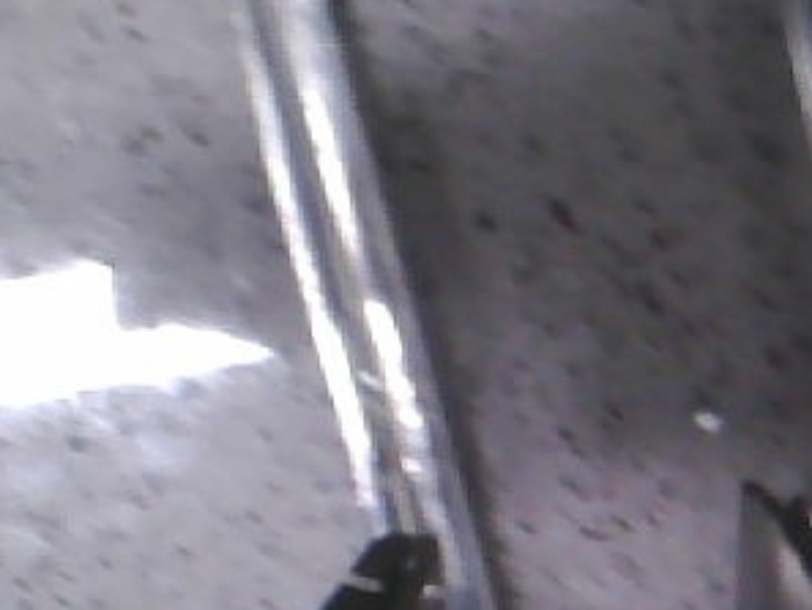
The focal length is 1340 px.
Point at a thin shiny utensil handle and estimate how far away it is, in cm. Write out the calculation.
Position in the image: (321, 168)
Edge pixels: (293, 263), (391, 237)
Apparent size = √((391 - 293)² + (263 - 237)²) = 101 px
Real size ≈ 1.2 cm
Depth = focal length · real size / apparent size = 1340 · 1.2 / 101 = 15.9 cm
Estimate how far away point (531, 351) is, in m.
0.163
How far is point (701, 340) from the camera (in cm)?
16.4
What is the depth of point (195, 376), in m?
0.161
